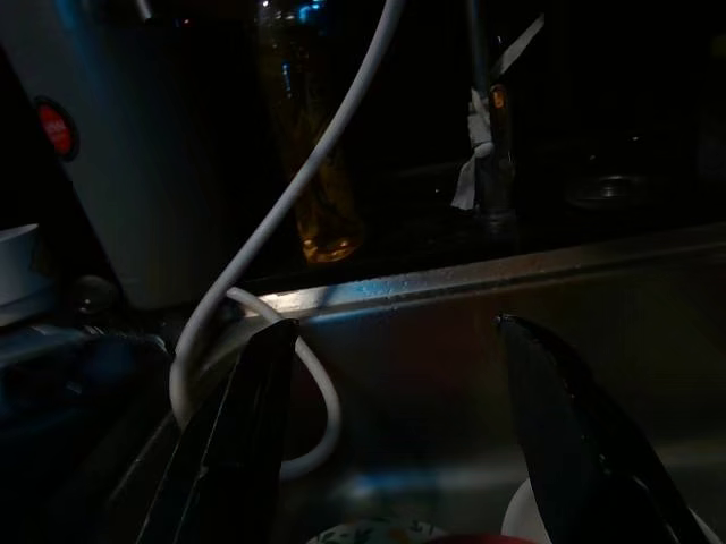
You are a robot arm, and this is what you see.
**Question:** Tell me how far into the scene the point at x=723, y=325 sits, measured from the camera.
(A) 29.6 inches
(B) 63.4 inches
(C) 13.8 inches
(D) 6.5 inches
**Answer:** (C) 13.8 inches

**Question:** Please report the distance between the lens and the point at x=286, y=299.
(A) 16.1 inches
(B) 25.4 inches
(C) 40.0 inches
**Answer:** (A) 16.1 inches

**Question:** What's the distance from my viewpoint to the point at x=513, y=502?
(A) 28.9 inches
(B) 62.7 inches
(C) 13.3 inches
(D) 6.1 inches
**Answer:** (C) 13.3 inches

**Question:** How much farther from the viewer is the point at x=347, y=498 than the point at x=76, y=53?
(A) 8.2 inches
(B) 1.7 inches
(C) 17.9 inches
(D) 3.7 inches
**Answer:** (D) 3.7 inches

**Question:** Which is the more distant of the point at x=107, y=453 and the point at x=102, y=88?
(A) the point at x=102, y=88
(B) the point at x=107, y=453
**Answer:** (A) the point at x=102, y=88

